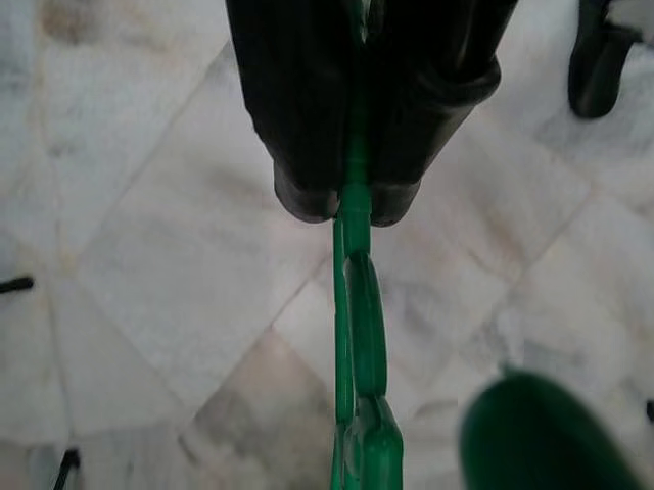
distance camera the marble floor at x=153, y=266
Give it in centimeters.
67.8 centimeters, roughly.
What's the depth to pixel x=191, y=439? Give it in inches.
About 29.6 inches from the camera.
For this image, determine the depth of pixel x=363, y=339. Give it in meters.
Depth: 0.069 meters.
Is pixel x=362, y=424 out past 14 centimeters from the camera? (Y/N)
N
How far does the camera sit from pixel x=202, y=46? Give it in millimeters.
603 millimeters.
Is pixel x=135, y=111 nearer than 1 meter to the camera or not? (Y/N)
Y
